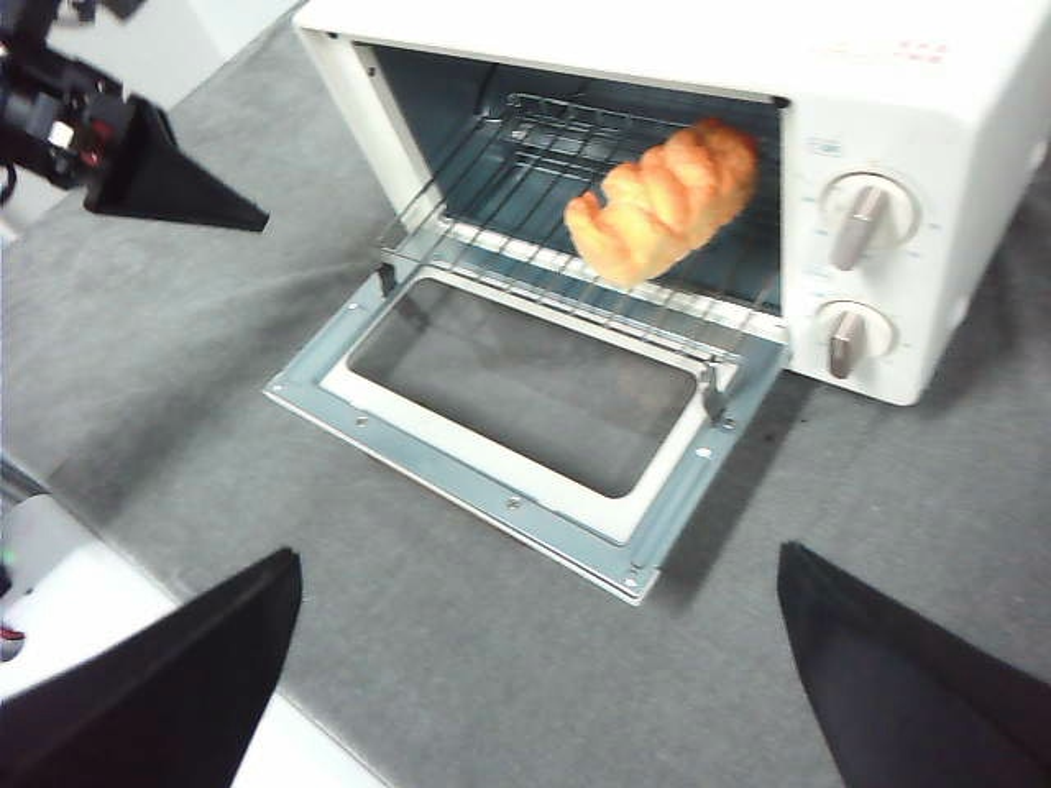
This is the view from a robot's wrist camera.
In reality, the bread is 0.06 m wide.
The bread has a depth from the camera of 0.37 m.
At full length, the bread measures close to 0.10 m.
